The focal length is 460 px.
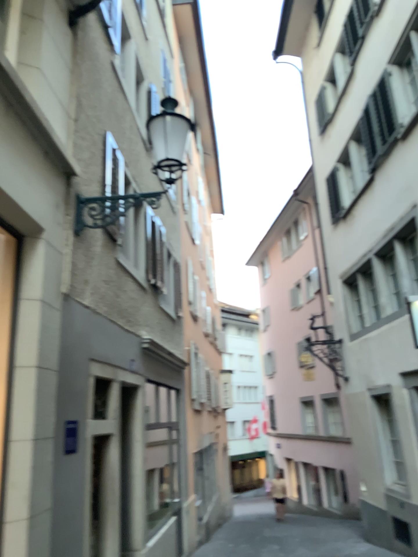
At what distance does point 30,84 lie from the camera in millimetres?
3936

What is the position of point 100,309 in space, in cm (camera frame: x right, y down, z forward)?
(-114, 33, 480)

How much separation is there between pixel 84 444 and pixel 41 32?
3.91 m

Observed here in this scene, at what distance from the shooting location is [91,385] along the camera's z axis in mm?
4652

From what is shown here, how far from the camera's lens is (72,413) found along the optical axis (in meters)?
4.14

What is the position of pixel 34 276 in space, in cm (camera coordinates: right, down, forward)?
(-141, -1, 372)

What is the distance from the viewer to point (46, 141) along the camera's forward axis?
3955 mm

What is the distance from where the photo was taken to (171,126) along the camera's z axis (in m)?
4.56

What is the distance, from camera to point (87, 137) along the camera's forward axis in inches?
192

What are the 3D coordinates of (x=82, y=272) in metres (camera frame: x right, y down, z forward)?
(-1.26, -0.05, 4.57)

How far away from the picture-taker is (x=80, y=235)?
4.57 m

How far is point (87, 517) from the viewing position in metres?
4.30

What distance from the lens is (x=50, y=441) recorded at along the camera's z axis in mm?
3672

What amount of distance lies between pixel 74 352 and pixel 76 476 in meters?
1.10
